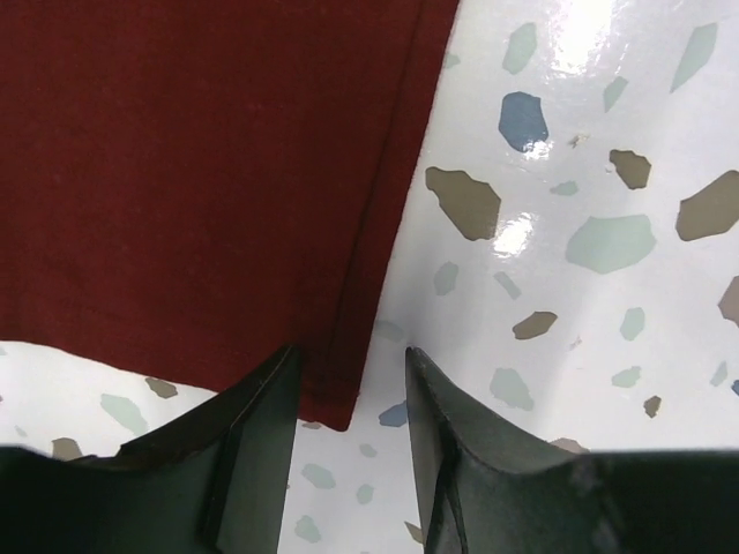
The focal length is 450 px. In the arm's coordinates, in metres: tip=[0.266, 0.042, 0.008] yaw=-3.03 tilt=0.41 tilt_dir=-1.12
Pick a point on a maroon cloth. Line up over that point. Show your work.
Maroon cloth: pixel (209, 156)
Where the gripper would land: (353, 351)
Error right in the picture ≈ -0.041 m
Error up in the picture ≈ 0.062 m
Picture right, in the arm's axes = (cos(yaw), sin(yaw)) = (cos(-3.03), sin(-3.03)) = (-0.994, -0.111)
Picture up, in the arm's axes = (-sin(yaw), cos(yaw)) = (0.111, -0.994)
Move = error right × picture right + error up × picture up = -0.041 × (-0.994, -0.111) + 0.062 × (0.111, -0.994) = (0.048, -0.057) m
New position = tip + move = (0.266, 0.042) + (0.048, -0.057) = (0.314, -0.015) m
Length of the move = √(0.048² + (-0.057)²) = 0.075 m
Lined up to begin with (within 0.02 m)? 0.075 ≥ 0.02, so no
